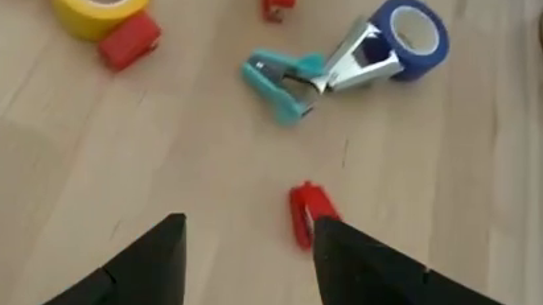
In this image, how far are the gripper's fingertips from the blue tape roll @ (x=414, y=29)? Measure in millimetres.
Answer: Close to 281 millimetres.
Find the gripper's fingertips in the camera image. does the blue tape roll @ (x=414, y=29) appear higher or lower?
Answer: In the camera image, the blue tape roll @ (x=414, y=29) appears higher than the gripper's fingertips.
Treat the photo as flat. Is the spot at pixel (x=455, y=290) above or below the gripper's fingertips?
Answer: In the photo, the spot at pixel (x=455, y=290) is below the gripper's fingertips.
